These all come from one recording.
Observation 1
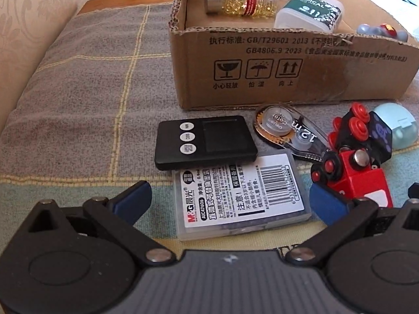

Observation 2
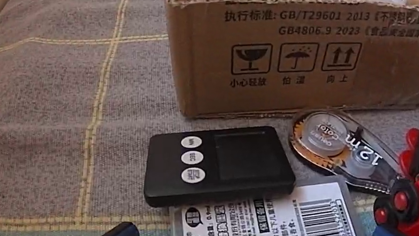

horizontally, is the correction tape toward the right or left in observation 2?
right
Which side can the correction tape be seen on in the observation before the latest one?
right
